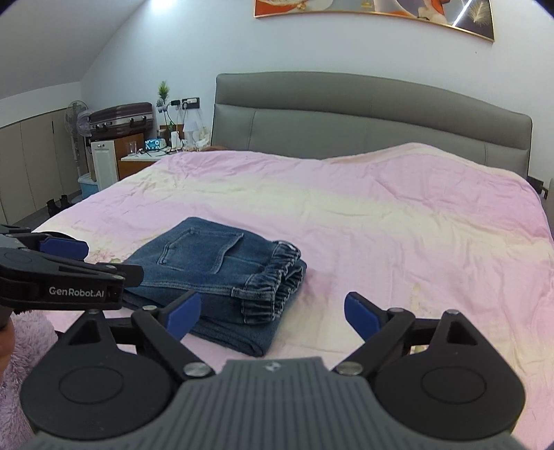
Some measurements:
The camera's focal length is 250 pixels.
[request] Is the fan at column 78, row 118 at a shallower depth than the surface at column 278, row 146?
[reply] No
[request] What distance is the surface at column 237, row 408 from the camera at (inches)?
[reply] Approximately 1.7 in
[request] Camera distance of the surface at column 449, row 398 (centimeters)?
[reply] Approximately 4.1 cm
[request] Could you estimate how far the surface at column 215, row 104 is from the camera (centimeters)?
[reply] Approximately 158.3 cm
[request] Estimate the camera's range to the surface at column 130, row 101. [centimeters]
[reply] Approximately 206.5 cm
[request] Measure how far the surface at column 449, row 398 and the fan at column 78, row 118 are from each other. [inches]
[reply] Approximately 133.4 in
